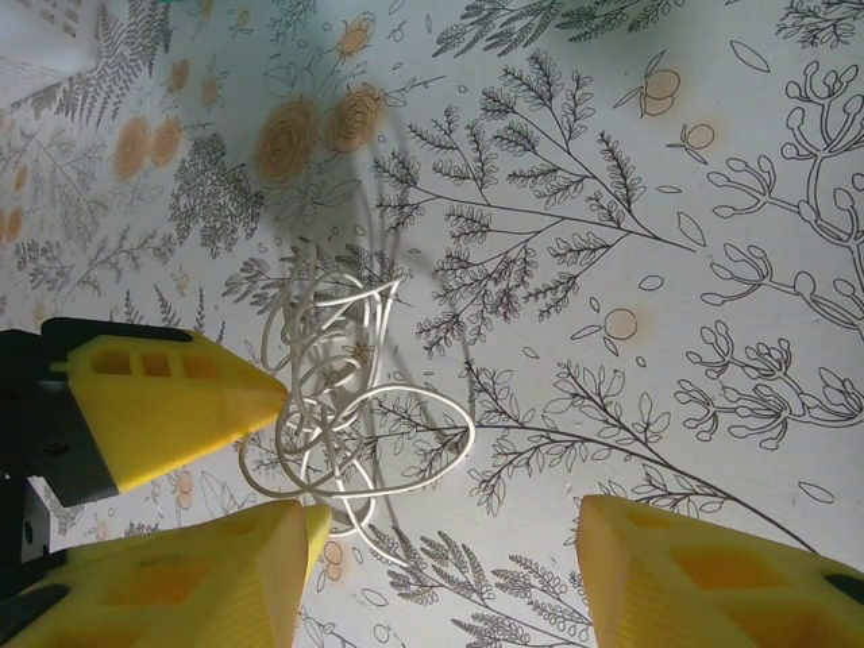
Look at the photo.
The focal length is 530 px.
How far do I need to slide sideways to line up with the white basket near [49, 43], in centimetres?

left 24.9

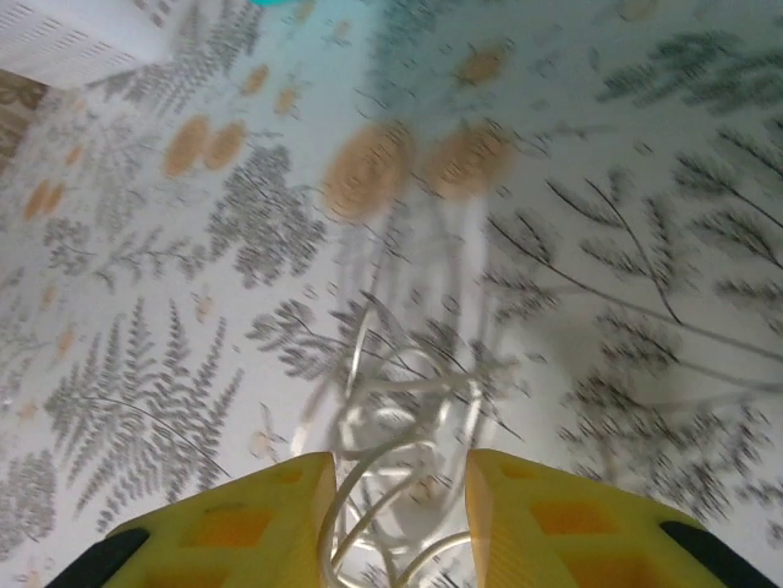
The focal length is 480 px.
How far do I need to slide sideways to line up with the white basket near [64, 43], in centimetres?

left 21.4

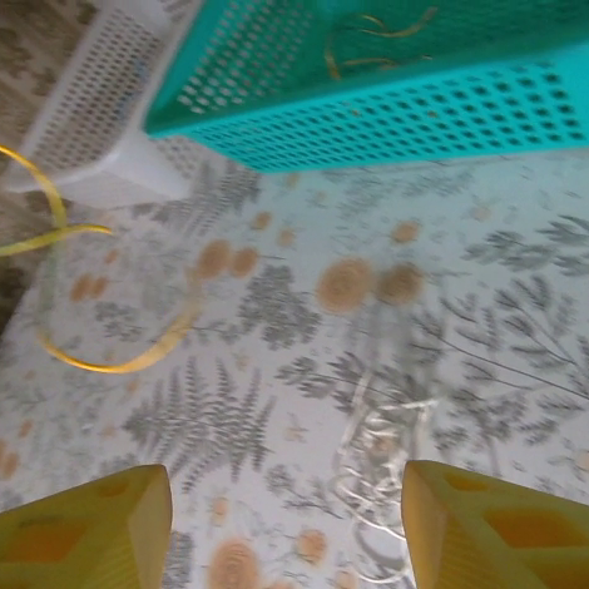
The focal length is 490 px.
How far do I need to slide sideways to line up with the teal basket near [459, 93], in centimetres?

right 9.0

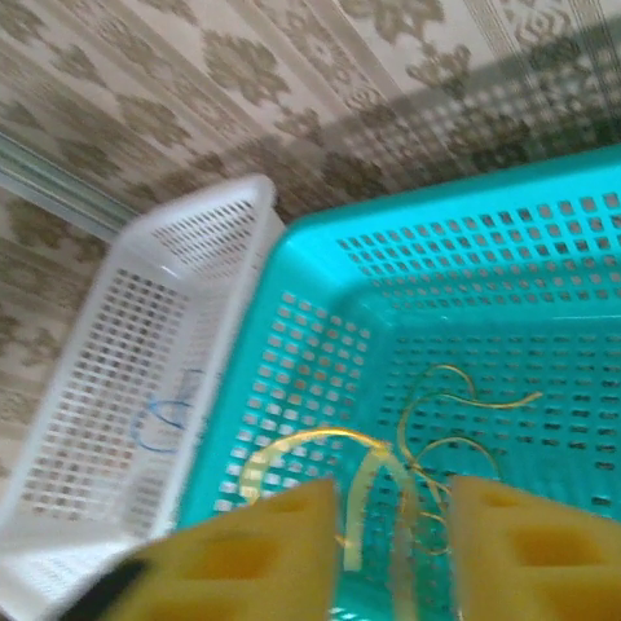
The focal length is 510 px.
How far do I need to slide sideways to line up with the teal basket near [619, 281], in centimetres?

right 12.6

